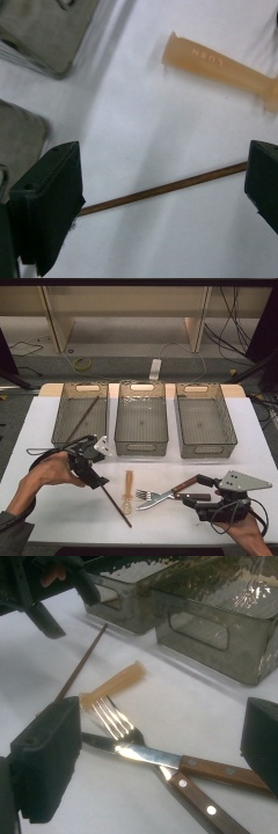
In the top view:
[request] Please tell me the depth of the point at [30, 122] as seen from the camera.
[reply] about 15.1 centimeters
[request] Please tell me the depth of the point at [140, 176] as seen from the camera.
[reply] about 16.5 centimeters
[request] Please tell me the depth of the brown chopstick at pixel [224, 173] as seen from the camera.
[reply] about 15.8 centimeters
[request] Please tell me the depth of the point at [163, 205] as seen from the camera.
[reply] about 16.1 centimeters
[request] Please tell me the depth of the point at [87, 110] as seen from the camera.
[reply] about 17.4 centimeters
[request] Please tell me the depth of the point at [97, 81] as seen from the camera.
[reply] about 17.5 centimeters
